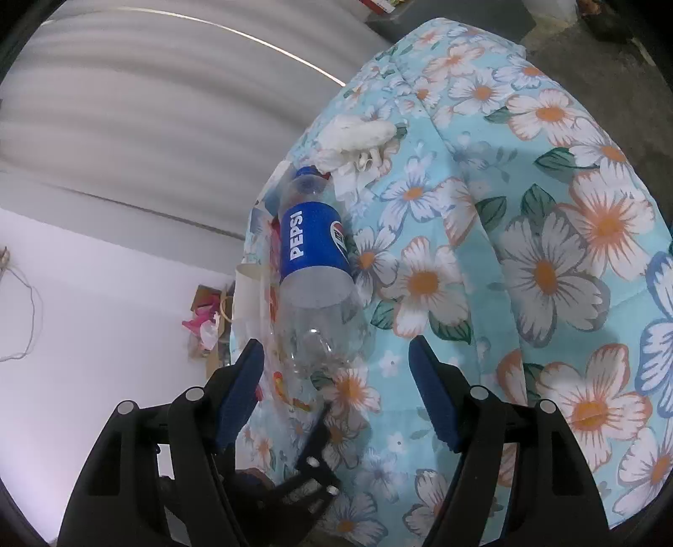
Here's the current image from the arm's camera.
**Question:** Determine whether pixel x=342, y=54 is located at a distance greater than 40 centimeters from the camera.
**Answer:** yes

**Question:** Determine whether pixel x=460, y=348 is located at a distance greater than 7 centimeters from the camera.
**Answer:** yes

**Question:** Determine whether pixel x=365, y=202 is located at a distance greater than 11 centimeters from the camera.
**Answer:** yes

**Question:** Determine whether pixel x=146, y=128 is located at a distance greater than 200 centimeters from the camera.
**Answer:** no

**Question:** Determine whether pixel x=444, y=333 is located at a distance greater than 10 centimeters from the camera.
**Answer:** yes

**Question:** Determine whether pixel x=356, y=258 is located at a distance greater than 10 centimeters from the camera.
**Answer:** yes

